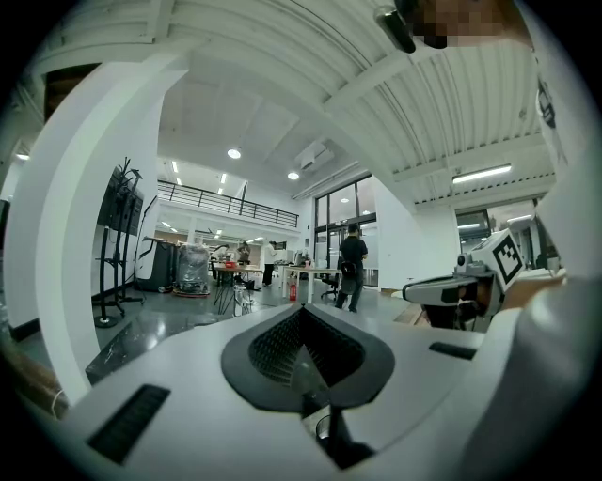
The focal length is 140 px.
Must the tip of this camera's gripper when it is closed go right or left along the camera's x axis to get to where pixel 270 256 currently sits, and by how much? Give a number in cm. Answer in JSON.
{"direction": "left", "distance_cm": 107.2}

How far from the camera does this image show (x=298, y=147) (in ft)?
18.372

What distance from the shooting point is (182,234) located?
6.346 metres

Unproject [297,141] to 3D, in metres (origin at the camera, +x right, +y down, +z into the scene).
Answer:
(-0.154, -3.972, 5.255)

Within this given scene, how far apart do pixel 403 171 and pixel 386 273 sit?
308.4cm

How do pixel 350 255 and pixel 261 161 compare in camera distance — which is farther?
pixel 261 161

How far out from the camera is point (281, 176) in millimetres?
7422

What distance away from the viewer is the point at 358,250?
2.138 meters

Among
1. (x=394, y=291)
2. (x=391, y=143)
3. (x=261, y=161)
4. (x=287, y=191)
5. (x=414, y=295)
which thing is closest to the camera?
(x=414, y=295)

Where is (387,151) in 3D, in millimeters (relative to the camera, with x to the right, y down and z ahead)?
(1355, -1347, 1848)

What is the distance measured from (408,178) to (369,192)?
320.8cm

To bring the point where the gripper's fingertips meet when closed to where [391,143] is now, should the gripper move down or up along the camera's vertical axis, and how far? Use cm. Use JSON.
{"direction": "up", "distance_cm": 143.8}

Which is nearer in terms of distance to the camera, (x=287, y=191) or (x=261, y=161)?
(x=261, y=161)

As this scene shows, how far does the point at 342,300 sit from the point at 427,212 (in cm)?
348.4

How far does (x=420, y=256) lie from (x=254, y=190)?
7.563m

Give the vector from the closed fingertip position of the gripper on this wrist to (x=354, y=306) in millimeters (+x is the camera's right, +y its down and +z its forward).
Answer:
(851, 1095, 1986)

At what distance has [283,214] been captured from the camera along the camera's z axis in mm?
7517

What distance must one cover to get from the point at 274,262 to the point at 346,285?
3121 millimetres

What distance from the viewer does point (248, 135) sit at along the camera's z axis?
4885 millimetres

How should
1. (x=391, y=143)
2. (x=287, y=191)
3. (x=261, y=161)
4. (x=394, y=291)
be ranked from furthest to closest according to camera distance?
(x=287, y=191)
(x=261, y=161)
(x=394, y=291)
(x=391, y=143)

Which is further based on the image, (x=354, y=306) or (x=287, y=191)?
(x=287, y=191)

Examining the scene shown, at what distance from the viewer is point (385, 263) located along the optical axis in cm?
406.8

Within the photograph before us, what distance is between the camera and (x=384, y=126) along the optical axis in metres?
1.416

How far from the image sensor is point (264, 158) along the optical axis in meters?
6.280

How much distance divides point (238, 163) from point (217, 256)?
4545 millimetres

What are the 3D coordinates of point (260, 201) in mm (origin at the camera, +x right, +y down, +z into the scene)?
(-2160, -1839, 7142)

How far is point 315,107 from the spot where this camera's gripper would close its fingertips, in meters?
1.703
